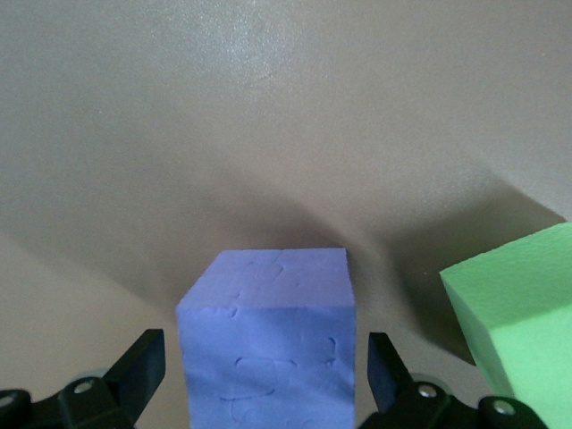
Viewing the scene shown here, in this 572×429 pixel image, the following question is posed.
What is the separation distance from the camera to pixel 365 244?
0.17 meters

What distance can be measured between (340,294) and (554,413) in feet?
0.26

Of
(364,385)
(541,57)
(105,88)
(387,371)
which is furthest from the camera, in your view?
(364,385)

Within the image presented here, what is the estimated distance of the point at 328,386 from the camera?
0.12m

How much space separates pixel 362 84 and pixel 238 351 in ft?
0.39

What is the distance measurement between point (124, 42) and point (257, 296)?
12.9cm

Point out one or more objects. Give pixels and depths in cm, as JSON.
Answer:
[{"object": "purple block", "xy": [267, 336], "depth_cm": 11.7}]

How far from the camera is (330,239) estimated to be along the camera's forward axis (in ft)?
0.55

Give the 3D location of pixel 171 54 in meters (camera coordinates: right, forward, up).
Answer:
(-0.053, 0.155, 0.074)

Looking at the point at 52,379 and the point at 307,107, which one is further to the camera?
the point at 52,379

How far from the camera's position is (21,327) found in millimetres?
200

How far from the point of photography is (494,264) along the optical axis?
5.82 inches

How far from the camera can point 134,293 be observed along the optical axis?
0.611ft

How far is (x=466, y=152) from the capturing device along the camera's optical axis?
15.2 centimetres

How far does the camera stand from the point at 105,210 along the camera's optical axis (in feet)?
0.58

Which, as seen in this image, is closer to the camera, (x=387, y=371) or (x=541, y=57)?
(x=387, y=371)

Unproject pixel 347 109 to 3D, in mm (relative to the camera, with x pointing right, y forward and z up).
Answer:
(26, 153, 48)

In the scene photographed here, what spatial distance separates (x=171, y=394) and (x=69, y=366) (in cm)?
6.3
